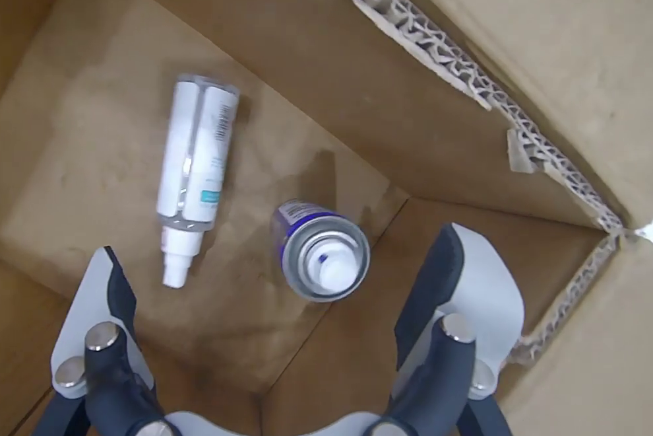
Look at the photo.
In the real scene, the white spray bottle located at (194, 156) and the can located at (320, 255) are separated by 0.105 m, point to point.
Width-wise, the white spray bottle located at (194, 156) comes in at 0.040 m.
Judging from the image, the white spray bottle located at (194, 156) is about 0.144 m long.
